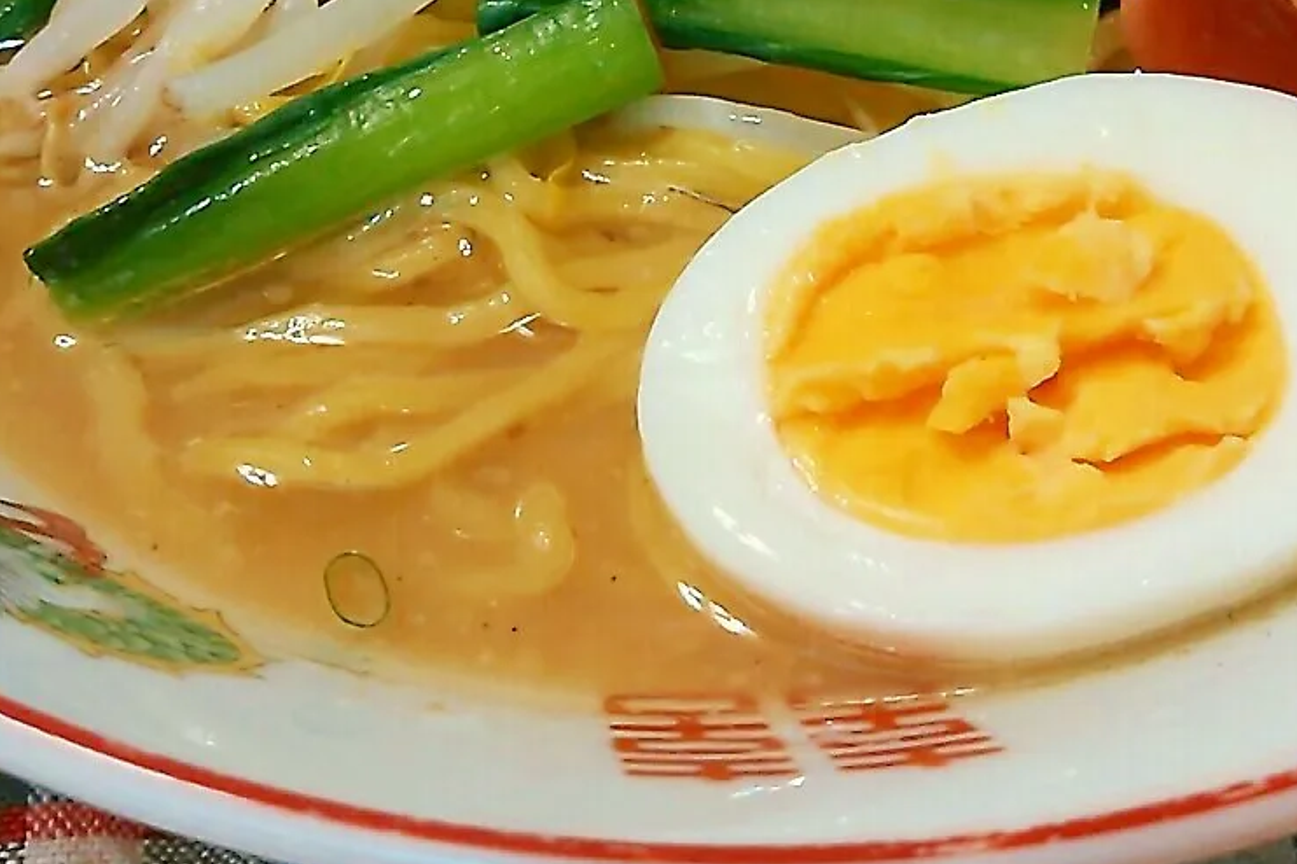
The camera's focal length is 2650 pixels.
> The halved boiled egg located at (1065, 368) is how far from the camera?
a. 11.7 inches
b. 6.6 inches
b
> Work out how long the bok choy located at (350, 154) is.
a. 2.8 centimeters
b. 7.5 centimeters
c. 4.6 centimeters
c
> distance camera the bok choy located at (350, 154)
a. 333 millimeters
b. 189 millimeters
b
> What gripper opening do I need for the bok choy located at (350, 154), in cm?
0.9 centimeters
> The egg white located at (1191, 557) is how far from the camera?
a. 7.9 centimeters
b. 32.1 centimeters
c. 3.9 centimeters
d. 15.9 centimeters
d
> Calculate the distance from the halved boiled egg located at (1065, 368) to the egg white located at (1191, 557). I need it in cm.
1.5 centimeters
